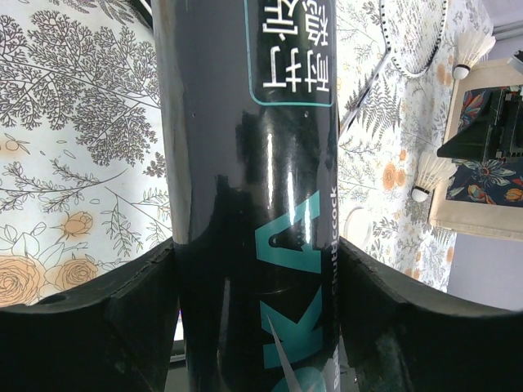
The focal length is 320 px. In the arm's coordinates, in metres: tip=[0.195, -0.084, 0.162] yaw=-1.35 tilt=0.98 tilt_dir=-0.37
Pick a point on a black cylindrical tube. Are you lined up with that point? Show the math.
Black cylindrical tube: pixel (248, 67)
Spot straight below the gripper: (140, 205)
Error right in the image ≈ -0.036 m, after correcting for the viewing angle (in raw pixels, the point is right of the landing spot)
Error up in the image ≈ 0.062 m
Image right, in the arm's axes = (cos(yaw), sin(yaw)) = (cos(-1.35), sin(-1.35)) = (0.219, -0.976)
Image up, in the arm's axes = (-sin(yaw), cos(yaw)) = (0.976, 0.219)
Move = error right * image right + error up * image up = -0.036 * (0.219, -0.976) + 0.062 * (0.976, 0.219) = (0.053, 0.049) m
Target = tip + move = (0.195, -0.084) + (0.053, 0.049) = (0.248, -0.035) m
Distance to move = sqrt(0.053^2 + 0.049^2) = 0.072 m
Lined up (within 0.02 m)? 0.072 >= 0.02, so no
